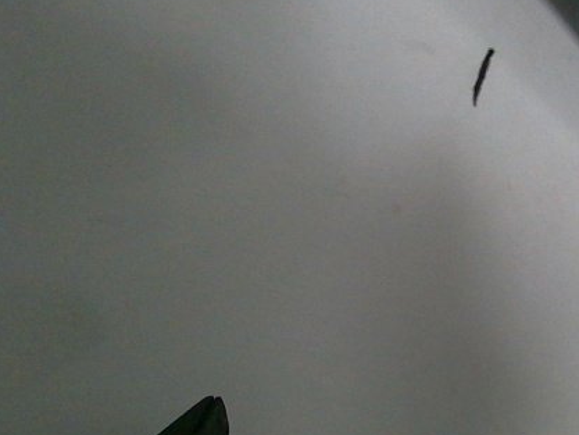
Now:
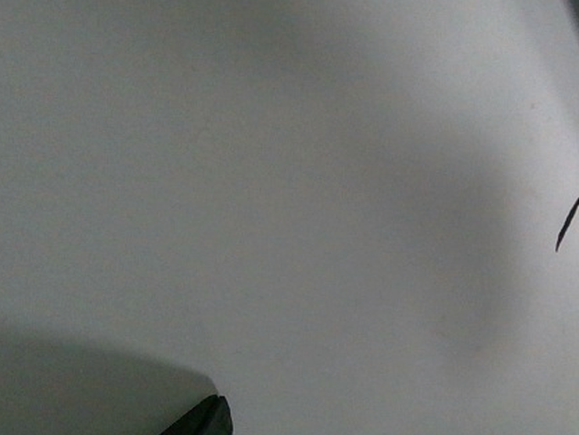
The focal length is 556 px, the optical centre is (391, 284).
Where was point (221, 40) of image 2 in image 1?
out of view
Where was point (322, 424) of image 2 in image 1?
[216, 289]
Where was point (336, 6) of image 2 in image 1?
out of view
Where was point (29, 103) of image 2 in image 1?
out of view
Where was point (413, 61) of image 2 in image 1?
out of view
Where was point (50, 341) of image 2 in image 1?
out of view
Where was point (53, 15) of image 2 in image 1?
out of view
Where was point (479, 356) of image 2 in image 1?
[402, 218]
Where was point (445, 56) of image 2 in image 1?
out of view
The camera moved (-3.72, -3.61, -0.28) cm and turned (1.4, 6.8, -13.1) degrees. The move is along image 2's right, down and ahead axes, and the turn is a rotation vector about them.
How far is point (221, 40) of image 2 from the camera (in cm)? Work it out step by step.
Match in image 1: out of view, so can't triangulate
Depth ≈ 9.2 cm
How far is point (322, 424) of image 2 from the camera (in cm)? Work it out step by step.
Match in image 1: (216, 289)
Lens distortion: small
Without the rotation = (216, 289) rotated by (-1.4, -6.8, 13.1) degrees = (143, 254)
Disparity in x = 143 - 322 = -179 px
Pixels from centre = 143 - 391 = -248 px
Depth = (focal length · move right - pixels from centre · move ahead) / disparity = (556 · (-3.72) - (-248) · (-0.28)) / (-179) = (-2068.32 - 69.44) / (-179) = -2137.76 / (-179) = 11.9 cm
